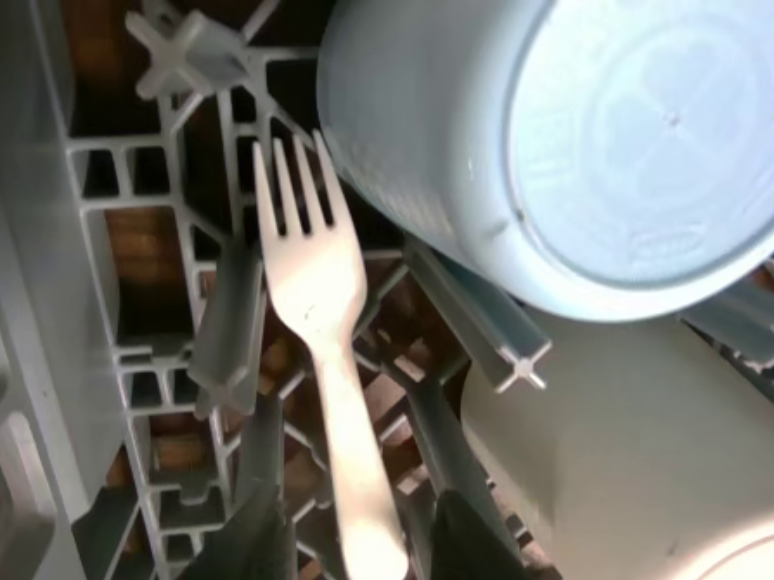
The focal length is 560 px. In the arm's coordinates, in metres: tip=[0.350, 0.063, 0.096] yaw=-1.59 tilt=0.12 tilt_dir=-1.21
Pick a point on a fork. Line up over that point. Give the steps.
Fork: at (310, 258)
Spot straight below the gripper: (324, 353)
Gap right in the picture ≈ -0.002 m
Gap up in the picture ≈ 0.026 m
Picture right, in the arm's axes = (cos(yaw), sin(yaw)) = (cos(-1.59), sin(-1.59)) = (-0.019, -1.000)
Picture up, in the arm's axes = (-sin(yaw), cos(yaw)) = (1.000, -0.019)
Move = gap right × picture right + gap up × picture up = -0.002 × (-0.019, -1.000) + 0.026 × (1.000, -0.019) = (0.026, 0.002) m
Goal = tip + move = (0.350, 0.063) + (0.026, 0.002) = (0.376, 0.065) m
Distance to move = √(0.026² + 0.002²) = 0.026 m
Lined up before moving (within 0.02 m)? 0.026 ≥ 0.02, so no
